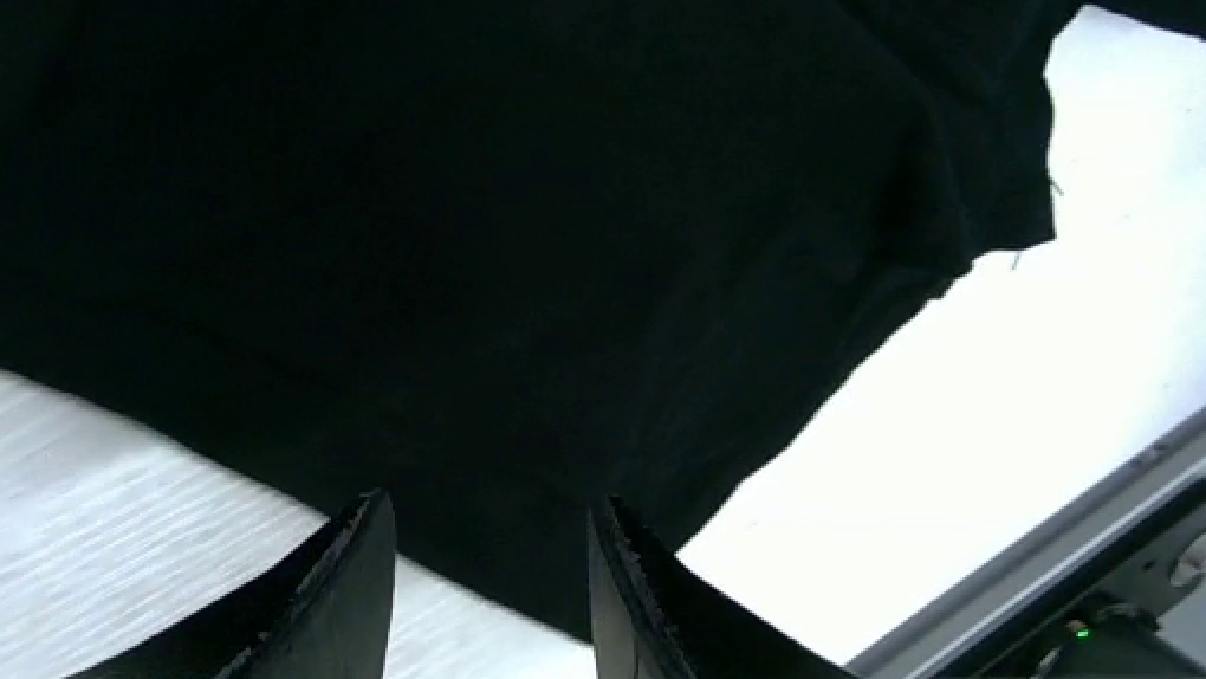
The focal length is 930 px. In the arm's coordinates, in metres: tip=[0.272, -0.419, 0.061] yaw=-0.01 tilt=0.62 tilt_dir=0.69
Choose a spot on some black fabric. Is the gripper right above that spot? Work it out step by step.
Black fabric: pixel (490, 173)
Spot straight below the gripper: (411, 414)
Gap right in the image ≈ 0.016 m
Gap up in the image ≈ 0.044 m
Image right, in the arm's axes = (cos(yaw), sin(yaw)) = (cos(-0.01), sin(-0.01)) = (1.000, -0.010)
Image up, in the arm's axes = (-sin(yaw), cos(yaw)) = (0.010, 1.000)
Move = gap right * image right + gap up * image up = 0.016 * (1.000, -0.010) + 0.044 * (0.010, 1.000) = (0.016, 0.044) m
Goal = tip + move = (0.272, -0.419) + (0.016, 0.044) = (0.288, -0.375) m
Length of the move = sqrt(0.016^2 + 0.044^2) = 0.047 m
Lined up (within 0.02 m)? 0.047 >= 0.02, so no
